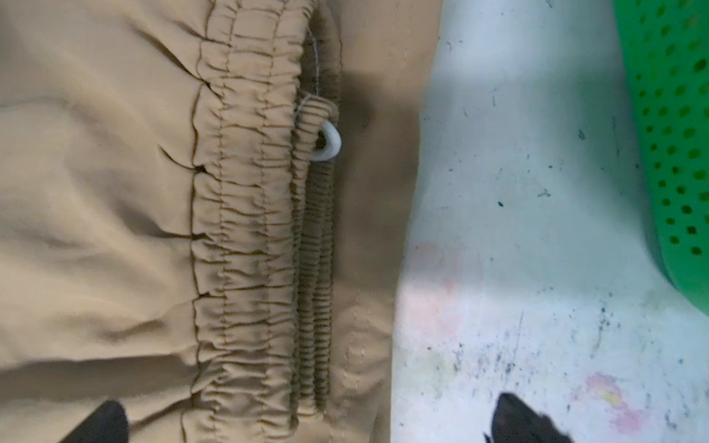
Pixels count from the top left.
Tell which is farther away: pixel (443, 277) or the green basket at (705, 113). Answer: pixel (443, 277)
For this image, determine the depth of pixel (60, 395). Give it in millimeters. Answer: 140
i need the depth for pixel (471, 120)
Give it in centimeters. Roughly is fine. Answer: 19
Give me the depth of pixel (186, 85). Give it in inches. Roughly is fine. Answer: 5
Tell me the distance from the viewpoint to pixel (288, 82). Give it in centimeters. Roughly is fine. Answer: 14
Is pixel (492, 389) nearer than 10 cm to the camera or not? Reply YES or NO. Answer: NO
